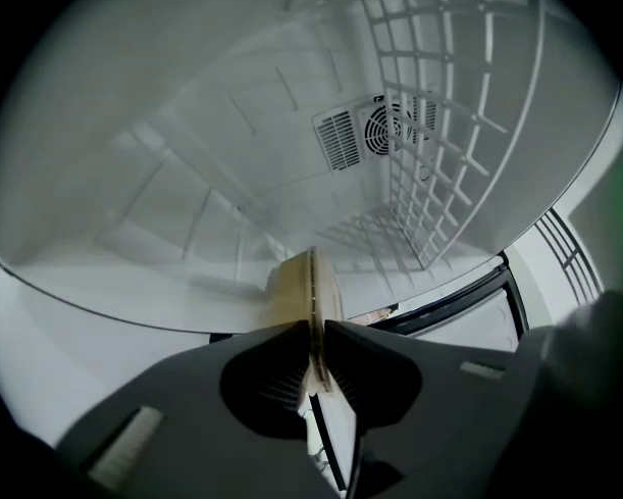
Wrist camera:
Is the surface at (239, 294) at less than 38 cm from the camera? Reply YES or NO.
YES.

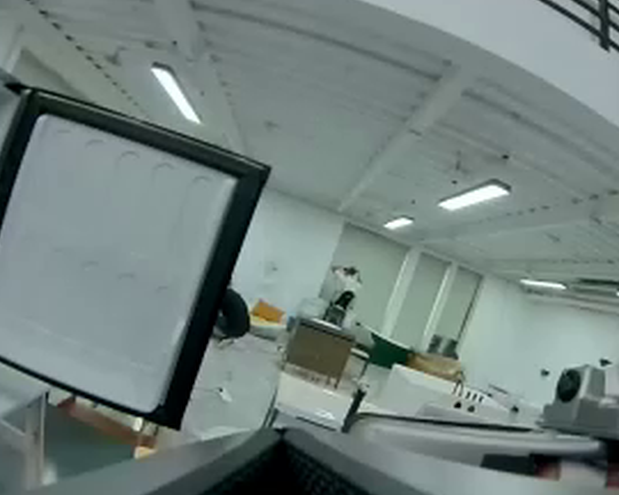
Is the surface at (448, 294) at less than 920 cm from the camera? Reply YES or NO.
YES.

